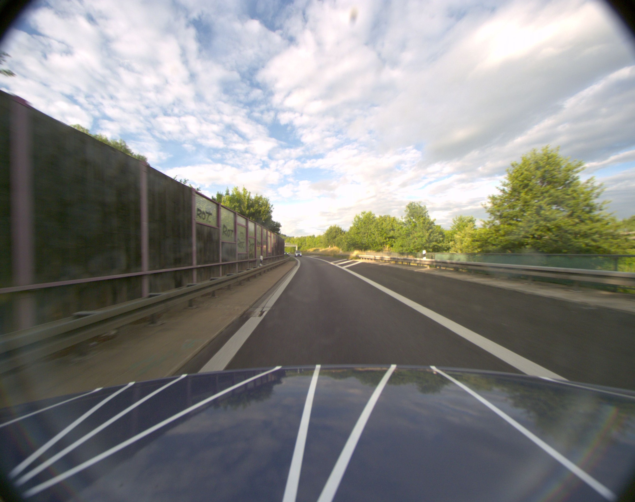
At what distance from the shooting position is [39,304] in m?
3.01

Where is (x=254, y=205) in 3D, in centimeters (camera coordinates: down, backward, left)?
(-559, -2588, 748)

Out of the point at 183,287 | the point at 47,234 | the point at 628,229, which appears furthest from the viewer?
the point at 628,229

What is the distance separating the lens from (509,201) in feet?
41.4

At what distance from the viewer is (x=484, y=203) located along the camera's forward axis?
13.6 m

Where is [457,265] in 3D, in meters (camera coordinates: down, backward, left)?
(0.60, -10.79, -6.74)

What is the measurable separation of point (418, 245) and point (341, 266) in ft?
49.7

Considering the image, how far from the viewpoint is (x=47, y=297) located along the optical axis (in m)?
3.02

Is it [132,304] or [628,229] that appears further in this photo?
[628,229]

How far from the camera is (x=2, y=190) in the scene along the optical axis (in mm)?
2677

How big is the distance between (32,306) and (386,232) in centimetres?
6014

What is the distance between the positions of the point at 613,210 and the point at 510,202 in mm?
3978

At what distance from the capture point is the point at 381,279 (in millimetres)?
10512

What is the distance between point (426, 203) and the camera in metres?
32.3

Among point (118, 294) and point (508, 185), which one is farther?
point (508, 185)

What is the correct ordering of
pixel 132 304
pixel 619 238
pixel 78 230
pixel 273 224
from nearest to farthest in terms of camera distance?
pixel 78 230 < pixel 132 304 < pixel 619 238 < pixel 273 224

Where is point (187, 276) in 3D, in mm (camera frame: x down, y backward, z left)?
(661, -6463, 3816)

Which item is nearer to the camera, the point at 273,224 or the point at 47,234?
the point at 47,234

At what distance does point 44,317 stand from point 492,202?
17.8 metres

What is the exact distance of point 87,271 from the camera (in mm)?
3627

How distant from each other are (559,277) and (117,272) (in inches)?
425

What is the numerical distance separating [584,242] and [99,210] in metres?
17.4

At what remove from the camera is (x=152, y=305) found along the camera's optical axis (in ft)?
14.3
